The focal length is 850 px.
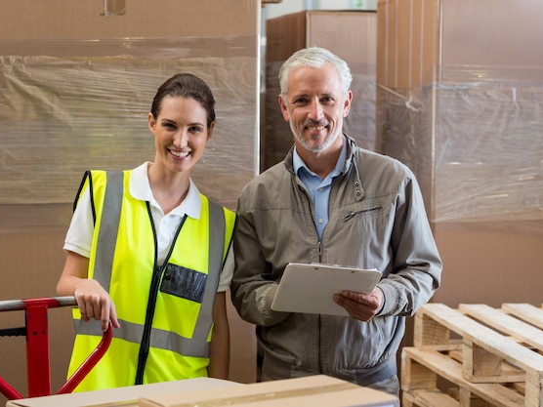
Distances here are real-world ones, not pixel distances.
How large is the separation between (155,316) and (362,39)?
7.03ft

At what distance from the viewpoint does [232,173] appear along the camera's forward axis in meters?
3.24

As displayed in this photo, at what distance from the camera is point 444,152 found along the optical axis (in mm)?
3577

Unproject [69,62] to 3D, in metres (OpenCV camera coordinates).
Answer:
(-0.74, -0.52, 3.12)

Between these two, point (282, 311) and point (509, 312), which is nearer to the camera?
point (282, 311)

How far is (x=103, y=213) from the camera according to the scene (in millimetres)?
2620

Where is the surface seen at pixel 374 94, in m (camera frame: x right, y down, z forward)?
(0.51, -0.54, 4.21)

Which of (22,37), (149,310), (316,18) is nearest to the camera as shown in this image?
(149,310)

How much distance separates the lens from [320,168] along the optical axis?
2833 millimetres

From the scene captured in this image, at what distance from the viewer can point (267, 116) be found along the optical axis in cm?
439

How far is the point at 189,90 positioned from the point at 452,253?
1.47 metres

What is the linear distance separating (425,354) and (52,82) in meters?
1.80

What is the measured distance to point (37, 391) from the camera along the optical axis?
2233mm

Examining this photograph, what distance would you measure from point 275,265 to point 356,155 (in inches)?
18.1

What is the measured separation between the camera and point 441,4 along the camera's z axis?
353 centimetres

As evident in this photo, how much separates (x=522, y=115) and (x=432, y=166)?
1.50 ft

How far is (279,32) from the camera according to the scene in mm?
4430

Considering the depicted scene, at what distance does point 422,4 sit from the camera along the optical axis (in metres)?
3.66

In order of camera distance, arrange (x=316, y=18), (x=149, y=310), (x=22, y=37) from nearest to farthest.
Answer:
(x=149, y=310), (x=22, y=37), (x=316, y=18)

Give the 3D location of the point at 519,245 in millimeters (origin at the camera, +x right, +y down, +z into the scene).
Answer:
(1056, 179, 3614)

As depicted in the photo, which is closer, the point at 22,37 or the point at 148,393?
the point at 148,393

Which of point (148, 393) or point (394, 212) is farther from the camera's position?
point (394, 212)

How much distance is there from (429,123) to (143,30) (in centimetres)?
126
